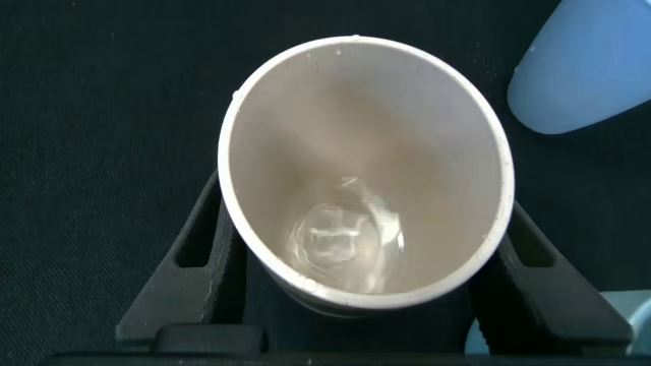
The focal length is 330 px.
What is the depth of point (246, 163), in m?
0.097
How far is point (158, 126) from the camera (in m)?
0.217
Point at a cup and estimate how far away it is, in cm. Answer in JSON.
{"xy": [362, 131], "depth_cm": 12.7}
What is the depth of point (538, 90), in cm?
19.7
